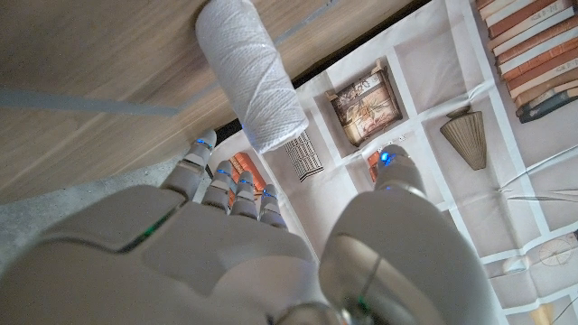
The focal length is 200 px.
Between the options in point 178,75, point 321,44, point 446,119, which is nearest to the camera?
point 178,75

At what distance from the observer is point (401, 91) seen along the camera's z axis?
1.416ft

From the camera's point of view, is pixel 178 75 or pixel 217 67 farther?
pixel 178 75

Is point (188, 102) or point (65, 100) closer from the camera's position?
point (65, 100)

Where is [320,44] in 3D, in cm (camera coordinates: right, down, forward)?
(5.9, -19.1, 33.8)

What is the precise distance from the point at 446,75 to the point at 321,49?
269mm

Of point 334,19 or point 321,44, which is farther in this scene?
point 321,44

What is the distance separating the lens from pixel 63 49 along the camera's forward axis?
0.112 m

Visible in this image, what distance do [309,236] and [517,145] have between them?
478 mm

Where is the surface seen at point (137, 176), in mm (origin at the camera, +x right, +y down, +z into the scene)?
(-338, 19, 460)

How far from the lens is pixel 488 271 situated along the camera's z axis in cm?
47.8

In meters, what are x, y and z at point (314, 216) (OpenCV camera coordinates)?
(0.072, 0.109, 0.483)

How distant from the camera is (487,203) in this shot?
0.450 m

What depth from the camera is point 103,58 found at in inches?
5.18

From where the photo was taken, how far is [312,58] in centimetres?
38.8

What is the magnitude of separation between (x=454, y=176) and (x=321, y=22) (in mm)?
436

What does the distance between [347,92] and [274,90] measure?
335mm

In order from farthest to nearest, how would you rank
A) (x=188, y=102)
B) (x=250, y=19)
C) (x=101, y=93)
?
(x=188, y=102)
(x=101, y=93)
(x=250, y=19)

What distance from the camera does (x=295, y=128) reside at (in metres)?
0.143

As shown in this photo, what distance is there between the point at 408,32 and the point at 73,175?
2.027 feet

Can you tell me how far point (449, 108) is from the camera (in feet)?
1.385

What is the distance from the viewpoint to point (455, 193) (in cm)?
46.1

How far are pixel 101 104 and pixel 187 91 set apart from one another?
8.3cm
